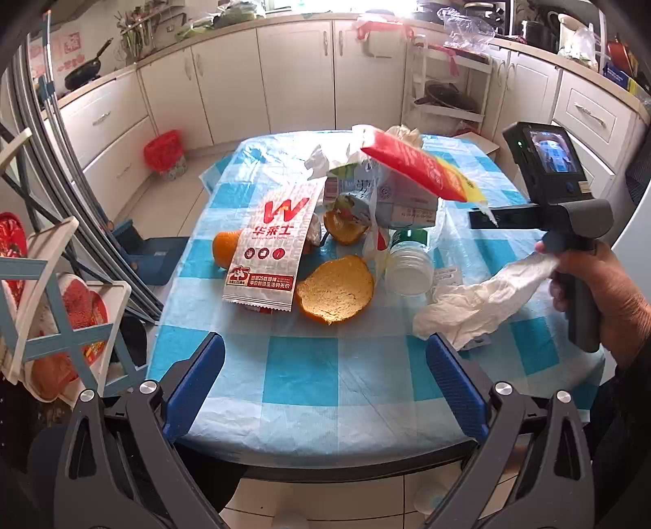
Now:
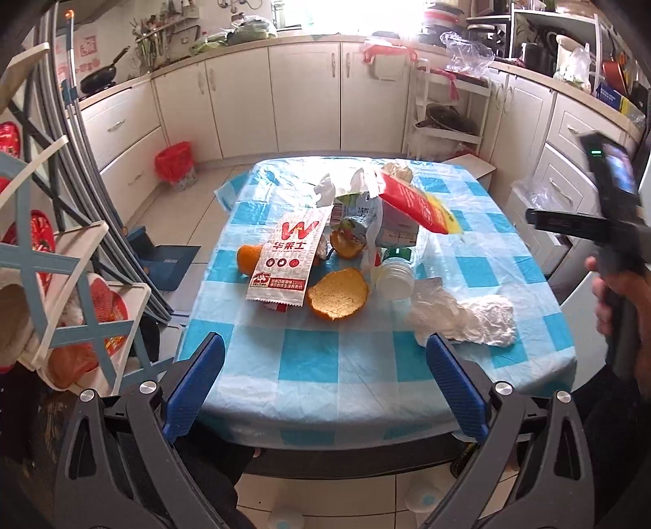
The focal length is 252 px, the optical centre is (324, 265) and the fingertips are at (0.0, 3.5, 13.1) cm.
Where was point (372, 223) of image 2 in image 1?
[375, 198]
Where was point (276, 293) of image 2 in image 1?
[258, 293]
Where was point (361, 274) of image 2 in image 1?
[364, 263]
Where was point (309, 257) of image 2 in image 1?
[297, 246]
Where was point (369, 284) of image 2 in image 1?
[374, 275]
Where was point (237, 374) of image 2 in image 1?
[213, 394]
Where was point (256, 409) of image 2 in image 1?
[237, 439]
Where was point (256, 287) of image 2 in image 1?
[233, 285]
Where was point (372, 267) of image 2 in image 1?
[376, 253]
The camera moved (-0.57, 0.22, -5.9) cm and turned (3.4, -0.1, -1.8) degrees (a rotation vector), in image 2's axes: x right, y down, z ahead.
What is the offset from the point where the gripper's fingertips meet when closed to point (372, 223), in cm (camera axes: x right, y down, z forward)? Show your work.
Match in image 1: (375, 198)
Lens distortion: small
With the camera's turn undone = (375, 198) rotated by (-3.4, 0.1, 1.8) degrees = (377, 215)
Shift in y = 215 - 223 = -8 px, too small to triangulate
Estimated depth ≈ 24.4 cm
Right of the camera = (x - centre x) · depth / focal length = (372 - 324) · 24.4 / 252 = 4.6 cm
Down from the camera = (y - centre y) · depth / focal length = (223 - 265) · 24.4 / 252 = -4.1 cm
From the fingertips = (right, down, depth) - fingertips = (4.6, -4.1, 24.4) - (0.0, 3.5, 13.1) = (4.6, -7.6, 11.3) cm
Between the fingers? no
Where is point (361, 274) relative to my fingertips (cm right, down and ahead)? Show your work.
Match in image 1: (364, 263)
Lens distortion: small
With the camera's turn undone = (364, 263) rotated by (-3.4, 0.1, 1.8) degrees = (364, 279)
Shift in y = 279 - 274 = 5 px, too small to triangulate
Estimated depth ≈ 28.5 cm
Right of the camera = (x - centre x) · depth / focal length = (361 - 324) · 28.5 / 252 = 4.2 cm
Down from the camera = (y - centre y) · depth / focal length = (274 - 265) · 28.5 / 252 = 1.0 cm
From the fingertips = (right, down, depth) - fingertips = (4.2, 1.0, 28.5) - (0.0, 3.5, 13.1) = (4.2, -2.5, 15.4) cm
Between the fingers? no
